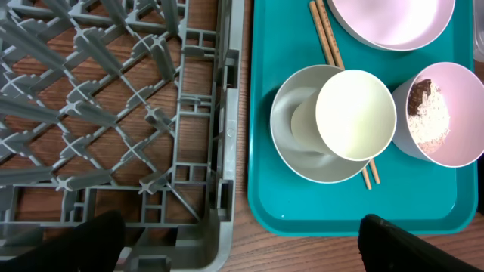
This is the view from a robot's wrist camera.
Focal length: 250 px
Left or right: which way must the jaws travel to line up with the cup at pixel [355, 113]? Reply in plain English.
Right, that's it.
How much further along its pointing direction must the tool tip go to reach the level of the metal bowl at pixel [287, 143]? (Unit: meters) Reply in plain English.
0.179 m.
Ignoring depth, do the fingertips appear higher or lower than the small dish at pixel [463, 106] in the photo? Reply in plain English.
In the photo, the fingertips appear lower than the small dish at pixel [463, 106].
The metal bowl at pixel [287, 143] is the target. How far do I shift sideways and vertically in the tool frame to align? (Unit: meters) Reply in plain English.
The in-plane displacement from the gripper axis to the metal bowl at pixel [287, 143] amounts to 0.052 m to the right and 0.059 m down.
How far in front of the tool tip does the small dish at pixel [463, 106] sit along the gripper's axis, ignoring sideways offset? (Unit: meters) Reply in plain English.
About 0.213 m.
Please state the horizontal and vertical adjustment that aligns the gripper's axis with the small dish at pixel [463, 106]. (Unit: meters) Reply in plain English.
You'd move 0.270 m to the right and 0.026 m down.
